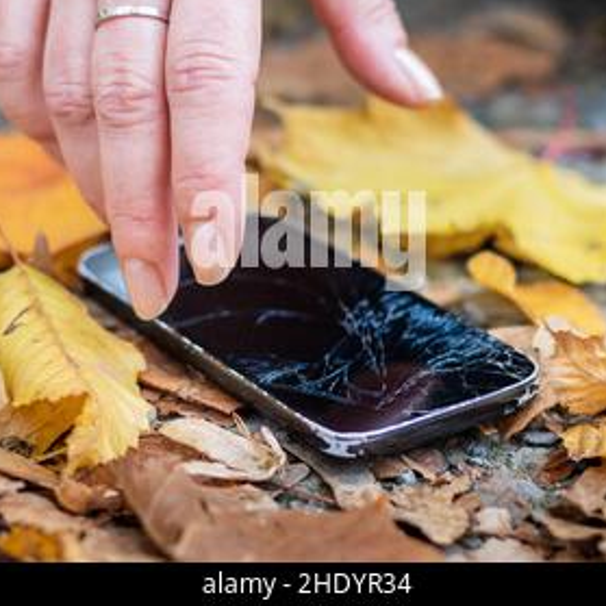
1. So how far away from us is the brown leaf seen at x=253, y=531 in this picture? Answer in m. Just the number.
0.367
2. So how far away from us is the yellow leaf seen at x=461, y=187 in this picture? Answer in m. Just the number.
0.520
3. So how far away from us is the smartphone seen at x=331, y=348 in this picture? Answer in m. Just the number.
0.430
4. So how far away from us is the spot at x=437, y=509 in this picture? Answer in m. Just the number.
0.392
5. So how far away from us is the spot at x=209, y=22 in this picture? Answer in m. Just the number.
0.408
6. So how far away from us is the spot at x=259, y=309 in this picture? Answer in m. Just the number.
0.449
